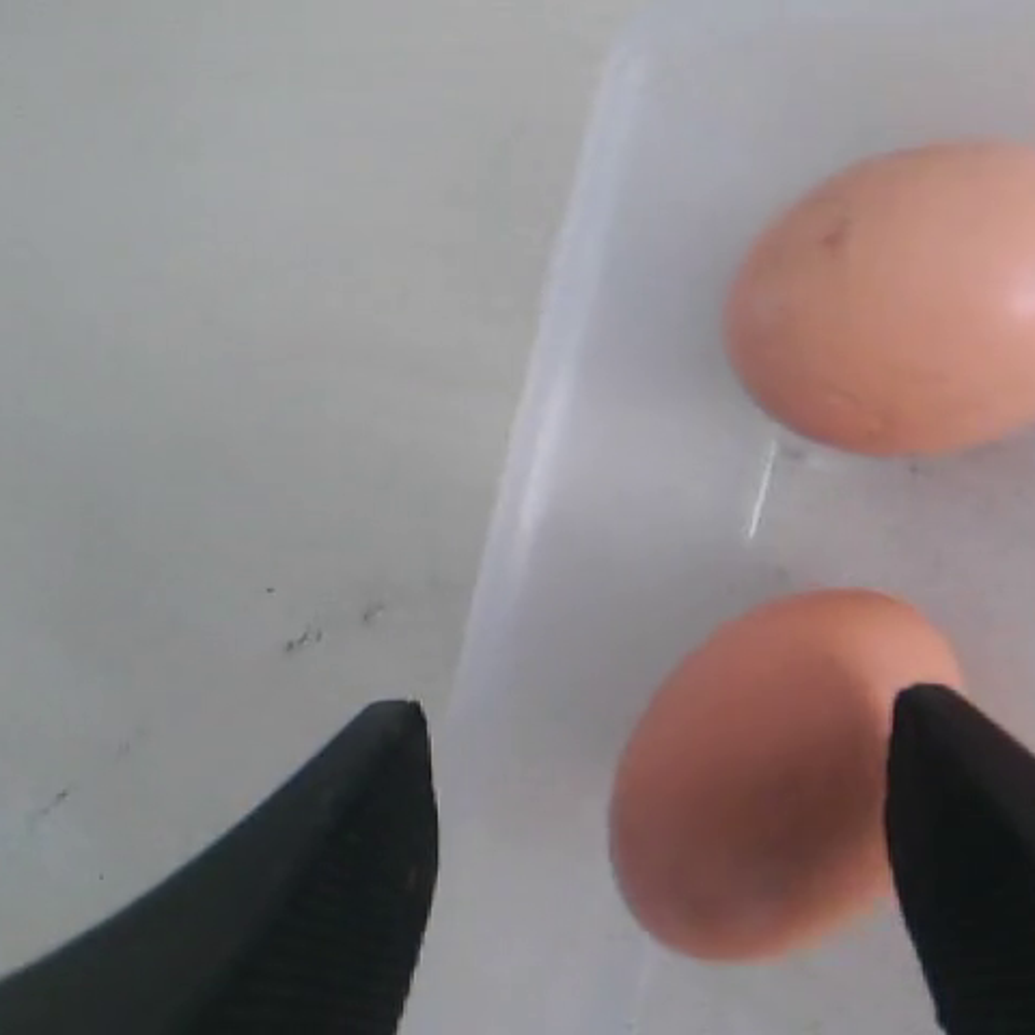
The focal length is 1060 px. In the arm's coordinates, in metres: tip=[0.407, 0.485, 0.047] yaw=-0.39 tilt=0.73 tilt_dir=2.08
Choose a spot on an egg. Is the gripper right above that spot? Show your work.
Egg: at (747, 798)
Going straight down, the gripper lands at: (758, 742)
Error right in the image ≈ -0.001 m
Error up in the image ≈ -0.007 m
Image right, in the arm's axes = (cos(yaw), sin(yaw)) = (cos(-0.39), sin(-0.39)) = (0.925, -0.380)
Image up, in the arm's axes = (-sin(yaw), cos(yaw)) = (0.380, 0.925)
Move = error right × image right + error up × image up = -0.001 × (0.925, -0.380) + (-0.007) × (0.380, 0.925) = (-0.004, -0.006) m
New position = tip + move = (0.407, 0.485) + (-0.004, -0.006) = (0.403, 0.479) m
Distance to move = √((-0.004)² + (-0.006)²) = 0.007 m
Lined up (within 0.02 m)? 0.007 < 0.02, so yes
